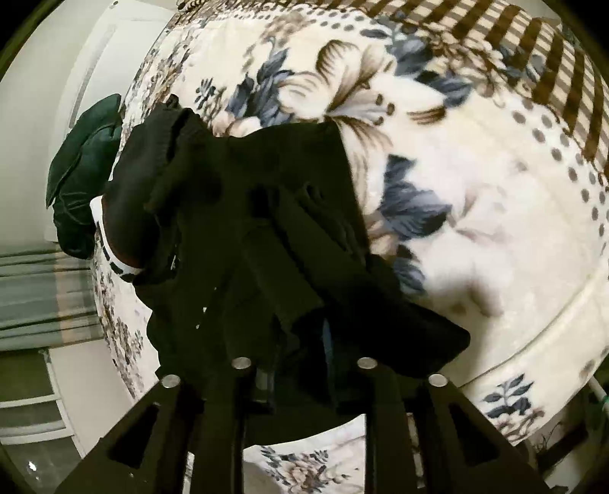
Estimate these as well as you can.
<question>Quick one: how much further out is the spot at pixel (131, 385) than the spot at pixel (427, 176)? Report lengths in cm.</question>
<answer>60.2 centimeters</answer>
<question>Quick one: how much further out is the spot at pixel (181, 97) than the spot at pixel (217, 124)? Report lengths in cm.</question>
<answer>7.2 centimeters</answer>
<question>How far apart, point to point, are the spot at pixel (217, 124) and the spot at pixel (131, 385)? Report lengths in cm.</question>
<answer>113.7 centimeters</answer>
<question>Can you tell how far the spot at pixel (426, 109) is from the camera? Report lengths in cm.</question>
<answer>13.7 centimeters</answer>
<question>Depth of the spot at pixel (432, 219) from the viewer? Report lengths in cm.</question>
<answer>14.9 centimeters</answer>
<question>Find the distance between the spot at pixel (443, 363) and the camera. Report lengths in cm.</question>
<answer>13.6 centimeters</answer>
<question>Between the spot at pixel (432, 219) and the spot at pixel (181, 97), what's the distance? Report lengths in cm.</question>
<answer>48.1 centimeters</answer>
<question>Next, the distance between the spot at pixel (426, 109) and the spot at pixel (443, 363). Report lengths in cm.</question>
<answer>19.3 centimeters</answer>
